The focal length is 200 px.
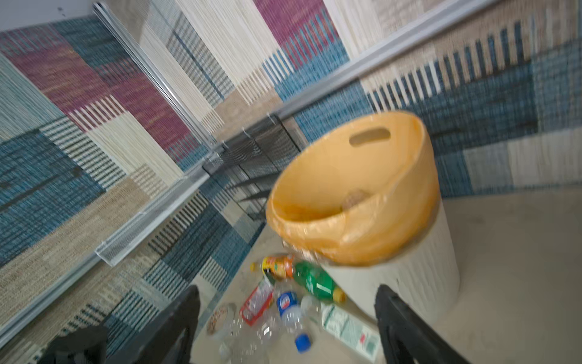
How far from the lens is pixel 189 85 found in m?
0.720

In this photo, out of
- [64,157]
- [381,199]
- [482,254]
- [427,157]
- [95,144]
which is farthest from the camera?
[95,144]

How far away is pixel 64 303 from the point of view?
532mm

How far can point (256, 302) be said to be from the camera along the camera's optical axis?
562mm

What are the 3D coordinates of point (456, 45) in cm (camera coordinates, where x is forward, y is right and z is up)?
(36.7, 29.3, 22.6)

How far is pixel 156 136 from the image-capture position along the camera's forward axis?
745 mm

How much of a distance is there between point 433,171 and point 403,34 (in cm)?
25.4

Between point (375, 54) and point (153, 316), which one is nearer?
point (375, 54)

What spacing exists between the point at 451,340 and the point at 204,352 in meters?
0.633

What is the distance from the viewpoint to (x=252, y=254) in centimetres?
84.6

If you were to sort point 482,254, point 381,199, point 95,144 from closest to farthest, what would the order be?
point 381,199
point 482,254
point 95,144

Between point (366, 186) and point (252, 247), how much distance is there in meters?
0.592

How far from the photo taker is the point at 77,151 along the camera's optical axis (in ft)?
1.935

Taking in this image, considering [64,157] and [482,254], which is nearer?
[482,254]

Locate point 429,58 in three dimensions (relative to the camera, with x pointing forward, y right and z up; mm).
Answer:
(393, 263, 221)

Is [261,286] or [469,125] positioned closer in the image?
[469,125]

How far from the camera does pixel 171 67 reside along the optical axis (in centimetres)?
69.9

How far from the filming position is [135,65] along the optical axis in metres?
0.725

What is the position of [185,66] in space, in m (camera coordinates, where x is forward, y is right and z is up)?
(0.671, -0.350, 0.356)

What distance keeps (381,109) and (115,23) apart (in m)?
0.887

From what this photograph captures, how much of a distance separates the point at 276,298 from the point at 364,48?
610 mm

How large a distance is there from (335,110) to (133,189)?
68.3cm

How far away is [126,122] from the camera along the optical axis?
0.684 meters
